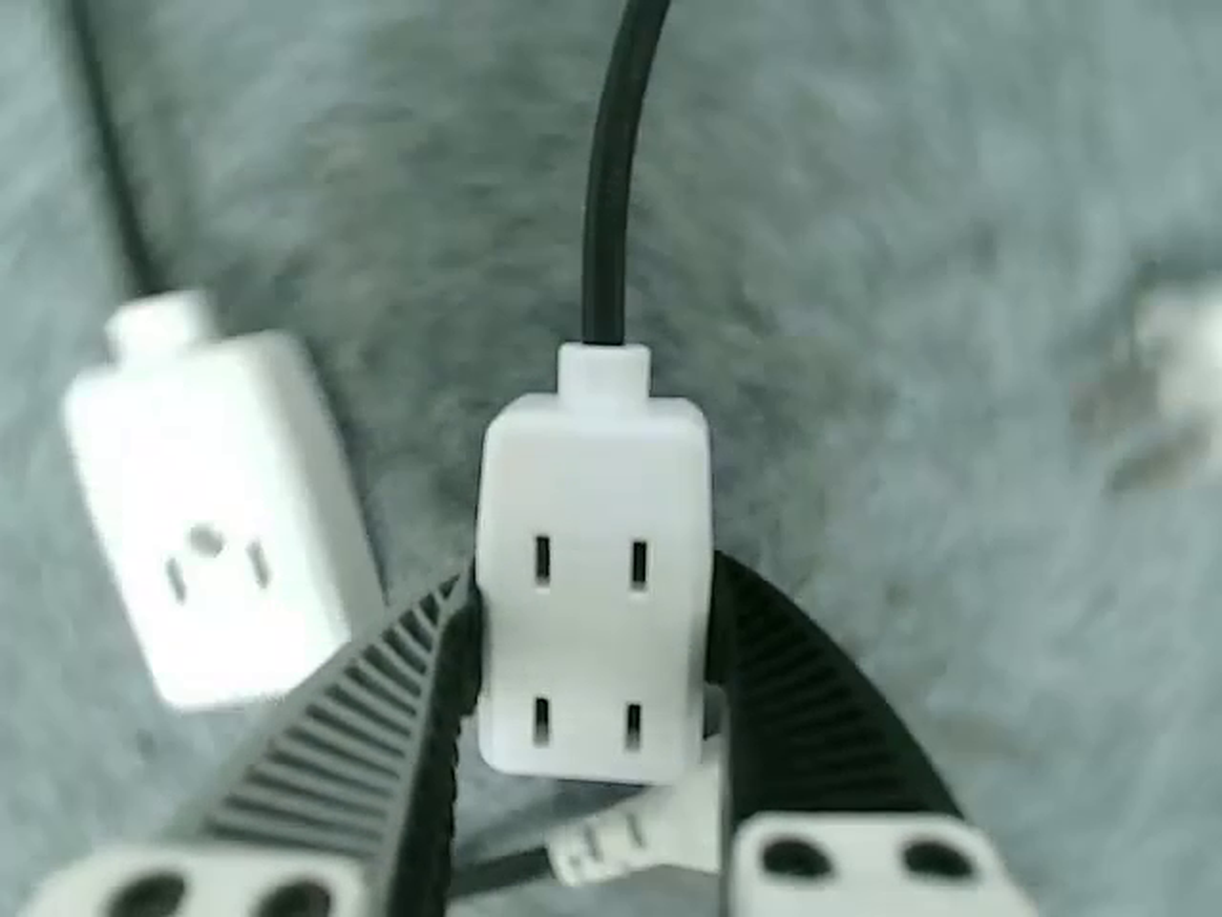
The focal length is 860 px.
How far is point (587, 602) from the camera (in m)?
0.111
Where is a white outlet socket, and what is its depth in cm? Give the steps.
Location: (592, 480)
Edges: (587, 778), (601, 346)
Apparent size = √((601 − 587)² + (778 − 346)²) = 432 px
Actual size ≈ 5.8 cm
Depth = focal length × actual size ÷ apparent size = 860 × 5.8 ÷ 432 = 11.5 cm
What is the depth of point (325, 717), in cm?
9.1
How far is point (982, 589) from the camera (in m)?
0.134
